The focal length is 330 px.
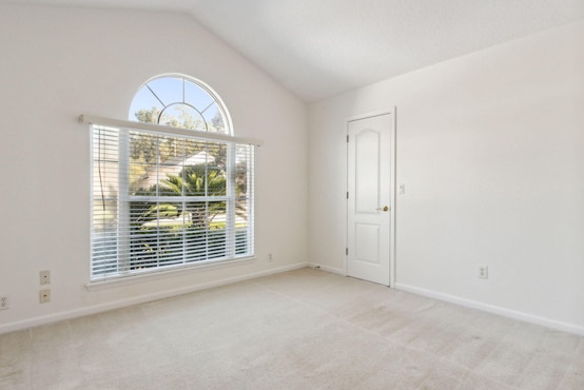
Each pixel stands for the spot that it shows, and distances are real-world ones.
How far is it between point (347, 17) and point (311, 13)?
13.6 inches

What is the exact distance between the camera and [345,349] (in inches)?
93.1

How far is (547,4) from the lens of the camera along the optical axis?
258 cm

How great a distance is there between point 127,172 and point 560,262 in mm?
3928

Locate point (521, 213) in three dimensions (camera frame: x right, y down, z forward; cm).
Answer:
(202, 16, 295)

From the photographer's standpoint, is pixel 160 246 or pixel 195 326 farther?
pixel 160 246

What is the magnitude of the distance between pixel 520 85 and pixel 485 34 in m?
0.55

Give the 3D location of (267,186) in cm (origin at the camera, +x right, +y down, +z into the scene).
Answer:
(-34, -12, 441)

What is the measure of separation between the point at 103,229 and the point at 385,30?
3.28 meters

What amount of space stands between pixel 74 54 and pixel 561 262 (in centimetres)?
453

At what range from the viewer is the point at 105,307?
121 inches

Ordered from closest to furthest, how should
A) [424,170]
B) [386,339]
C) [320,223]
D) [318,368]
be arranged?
1. [318,368]
2. [386,339]
3. [424,170]
4. [320,223]

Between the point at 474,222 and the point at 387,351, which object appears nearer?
the point at 387,351

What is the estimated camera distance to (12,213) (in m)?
2.62

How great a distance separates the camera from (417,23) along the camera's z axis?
3025 mm

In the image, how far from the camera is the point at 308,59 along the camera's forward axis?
3.93 meters

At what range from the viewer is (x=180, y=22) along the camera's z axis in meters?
3.61

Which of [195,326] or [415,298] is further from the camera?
[415,298]

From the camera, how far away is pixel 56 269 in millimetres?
2830

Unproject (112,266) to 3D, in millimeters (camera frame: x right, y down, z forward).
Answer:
(-1738, 688, 3141)

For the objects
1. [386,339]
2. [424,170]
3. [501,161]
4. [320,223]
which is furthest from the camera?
[320,223]

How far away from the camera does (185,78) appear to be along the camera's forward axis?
3.73 meters

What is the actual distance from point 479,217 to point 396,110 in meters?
1.49
